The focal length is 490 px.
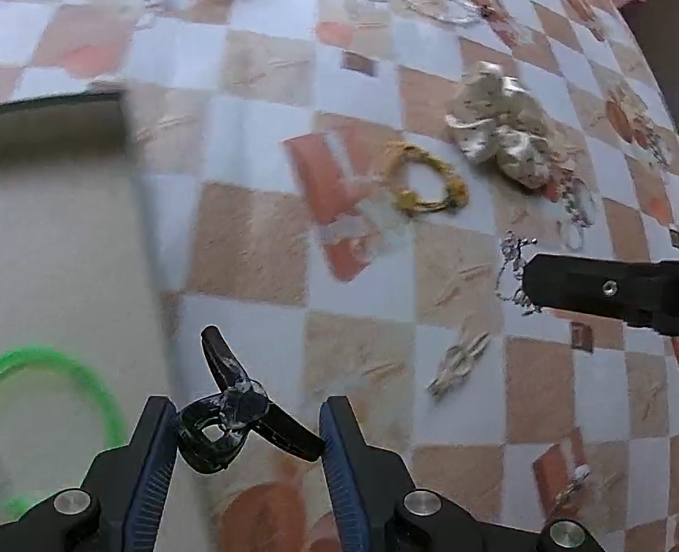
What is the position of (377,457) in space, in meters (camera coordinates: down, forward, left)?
(0.037, 0.096, -0.009)

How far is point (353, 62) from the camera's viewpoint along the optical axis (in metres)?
0.331

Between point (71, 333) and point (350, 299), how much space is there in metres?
0.145

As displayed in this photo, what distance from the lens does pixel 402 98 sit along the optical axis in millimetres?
332

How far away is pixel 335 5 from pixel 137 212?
0.240 meters

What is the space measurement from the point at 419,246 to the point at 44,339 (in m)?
0.212

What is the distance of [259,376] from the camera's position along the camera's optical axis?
0.764ft

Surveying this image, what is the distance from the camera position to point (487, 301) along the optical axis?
295 mm

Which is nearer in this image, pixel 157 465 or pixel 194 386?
pixel 157 465

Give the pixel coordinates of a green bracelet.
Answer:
(40,394)

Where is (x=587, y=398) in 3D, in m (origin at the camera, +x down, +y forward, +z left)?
(0.081, 0.301, -0.175)

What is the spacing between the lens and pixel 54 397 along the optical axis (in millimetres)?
190

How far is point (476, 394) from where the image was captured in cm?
27.1

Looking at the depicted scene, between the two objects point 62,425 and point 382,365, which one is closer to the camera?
point 62,425

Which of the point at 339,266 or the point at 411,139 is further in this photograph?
the point at 411,139

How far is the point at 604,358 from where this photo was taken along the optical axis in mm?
318

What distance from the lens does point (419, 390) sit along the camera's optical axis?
26.0 cm

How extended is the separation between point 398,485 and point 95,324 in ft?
0.578
